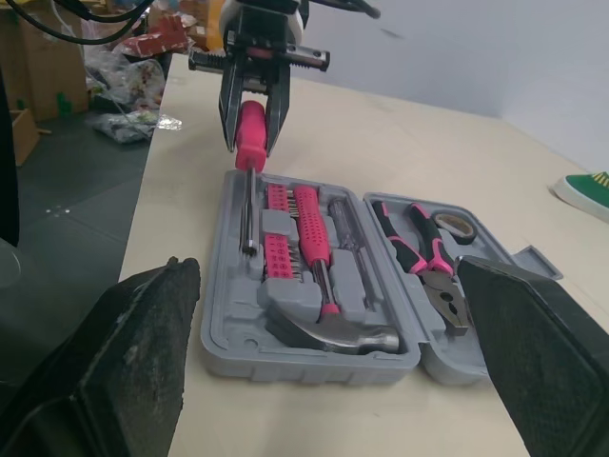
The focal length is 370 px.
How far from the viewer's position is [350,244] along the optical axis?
0.289 metres

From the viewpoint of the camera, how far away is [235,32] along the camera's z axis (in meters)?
0.251

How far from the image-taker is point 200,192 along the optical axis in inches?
12.58

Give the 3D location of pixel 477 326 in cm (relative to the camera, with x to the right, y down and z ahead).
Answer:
(4.2, 2.3, 9.1)

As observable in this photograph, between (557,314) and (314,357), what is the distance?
13.9 centimetres

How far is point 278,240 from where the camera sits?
25.9cm

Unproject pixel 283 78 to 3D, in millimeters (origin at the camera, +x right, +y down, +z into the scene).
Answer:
(-17, -112, 272)

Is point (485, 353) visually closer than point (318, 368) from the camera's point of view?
Yes

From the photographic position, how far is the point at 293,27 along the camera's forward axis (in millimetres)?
261

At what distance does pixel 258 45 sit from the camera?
252 millimetres

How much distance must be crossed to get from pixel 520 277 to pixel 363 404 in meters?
0.139

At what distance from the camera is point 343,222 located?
31.1 centimetres

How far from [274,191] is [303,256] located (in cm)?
7.1

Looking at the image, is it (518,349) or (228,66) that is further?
(228,66)

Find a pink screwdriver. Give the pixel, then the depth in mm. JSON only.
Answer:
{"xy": [249, 134], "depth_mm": 251}

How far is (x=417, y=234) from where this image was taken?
1.071 feet

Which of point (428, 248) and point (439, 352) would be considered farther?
point (428, 248)

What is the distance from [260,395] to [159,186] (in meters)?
0.207
